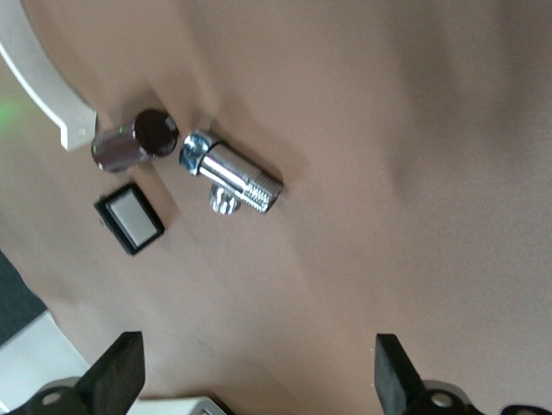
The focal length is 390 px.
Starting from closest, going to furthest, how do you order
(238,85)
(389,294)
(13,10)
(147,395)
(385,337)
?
(385,337) → (238,85) → (389,294) → (13,10) → (147,395)

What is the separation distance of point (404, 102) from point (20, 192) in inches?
18.59

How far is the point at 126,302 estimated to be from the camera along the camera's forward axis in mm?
483

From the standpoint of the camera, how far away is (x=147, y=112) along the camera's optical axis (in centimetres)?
23.2

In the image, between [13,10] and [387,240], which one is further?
[13,10]

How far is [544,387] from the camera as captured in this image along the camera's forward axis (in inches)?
7.84

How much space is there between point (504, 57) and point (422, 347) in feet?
0.559

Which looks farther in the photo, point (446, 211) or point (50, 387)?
point (446, 211)

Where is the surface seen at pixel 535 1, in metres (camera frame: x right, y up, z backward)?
(0.080, 0.063, -0.118)

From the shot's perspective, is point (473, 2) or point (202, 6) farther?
point (202, 6)

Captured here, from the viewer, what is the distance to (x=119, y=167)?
0.254 meters

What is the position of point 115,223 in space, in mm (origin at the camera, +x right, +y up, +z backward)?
(-122, -12, -302)

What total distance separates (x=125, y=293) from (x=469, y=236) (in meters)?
0.404

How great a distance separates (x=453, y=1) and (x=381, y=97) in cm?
4.3

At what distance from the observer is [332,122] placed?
181 mm

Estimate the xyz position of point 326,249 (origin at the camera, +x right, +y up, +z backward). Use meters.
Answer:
(0.030, -0.024, -0.232)

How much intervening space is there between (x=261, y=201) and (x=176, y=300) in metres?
0.225

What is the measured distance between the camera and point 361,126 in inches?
6.88

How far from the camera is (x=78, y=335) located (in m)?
0.737

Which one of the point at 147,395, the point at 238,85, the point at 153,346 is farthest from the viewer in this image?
the point at 147,395

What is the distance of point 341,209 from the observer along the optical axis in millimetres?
208

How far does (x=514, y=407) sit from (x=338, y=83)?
0.131m

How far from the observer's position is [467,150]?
155mm
